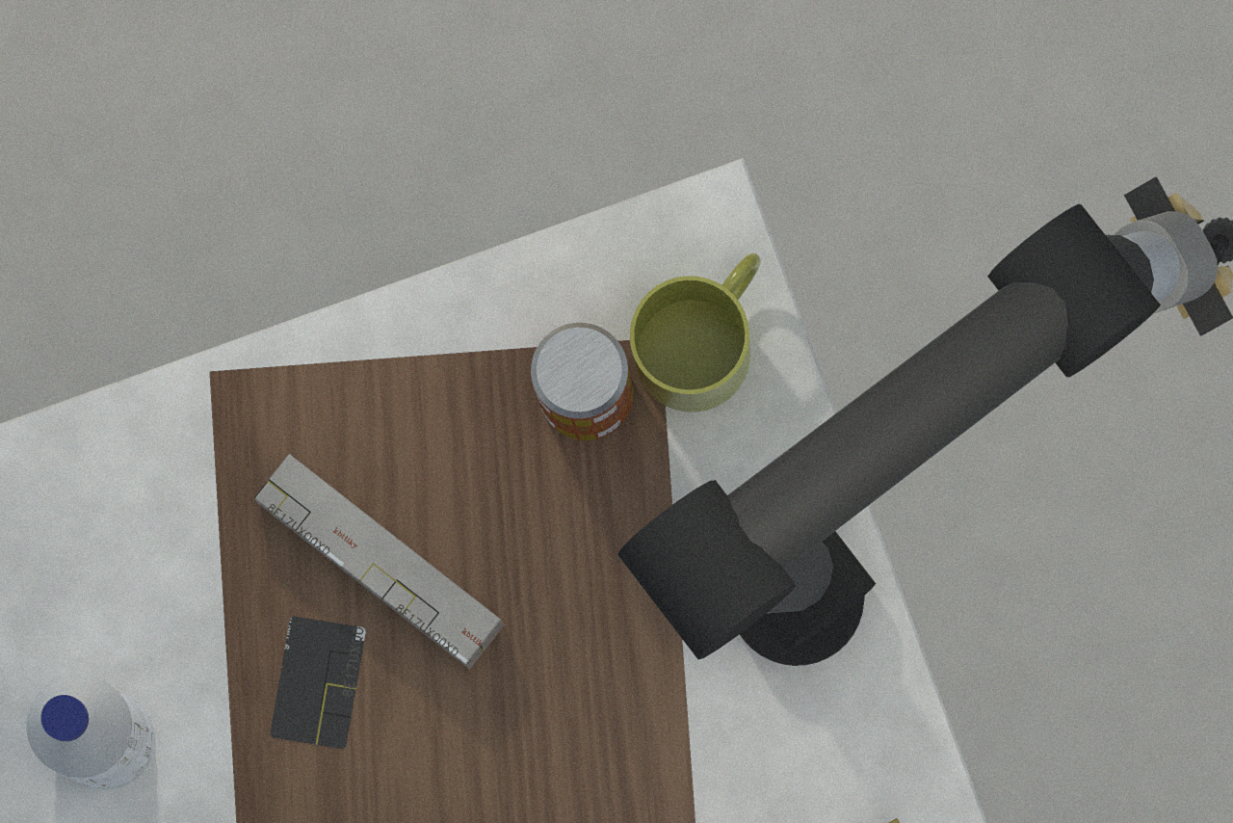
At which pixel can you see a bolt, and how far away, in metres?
(1220, 238), 3.294 metres

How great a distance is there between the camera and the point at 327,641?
11.529 feet

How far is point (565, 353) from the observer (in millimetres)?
3414

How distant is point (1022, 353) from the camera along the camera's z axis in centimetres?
299.3

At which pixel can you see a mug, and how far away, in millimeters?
(694, 339), 3531 millimeters

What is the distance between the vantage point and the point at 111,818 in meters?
3.504

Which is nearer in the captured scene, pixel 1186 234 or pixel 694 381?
pixel 1186 234

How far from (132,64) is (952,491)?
31.50 inches

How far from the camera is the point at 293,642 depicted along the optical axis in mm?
3515

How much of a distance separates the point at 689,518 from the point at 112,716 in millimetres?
601

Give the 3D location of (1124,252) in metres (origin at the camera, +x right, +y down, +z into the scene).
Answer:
(0.310, -0.097, 3.065)

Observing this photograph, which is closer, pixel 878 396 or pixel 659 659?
pixel 878 396

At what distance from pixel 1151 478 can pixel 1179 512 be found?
1.46 inches

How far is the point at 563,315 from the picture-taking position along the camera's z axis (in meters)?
3.541

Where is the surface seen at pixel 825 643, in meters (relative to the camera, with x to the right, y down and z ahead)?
(0.144, 0.160, 3.468)

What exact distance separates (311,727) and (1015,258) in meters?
0.738

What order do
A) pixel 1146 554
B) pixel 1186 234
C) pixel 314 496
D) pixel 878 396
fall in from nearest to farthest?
pixel 878 396, pixel 1186 234, pixel 314 496, pixel 1146 554

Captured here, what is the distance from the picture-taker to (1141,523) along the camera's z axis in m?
4.278

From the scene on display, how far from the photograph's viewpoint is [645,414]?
3.529 metres
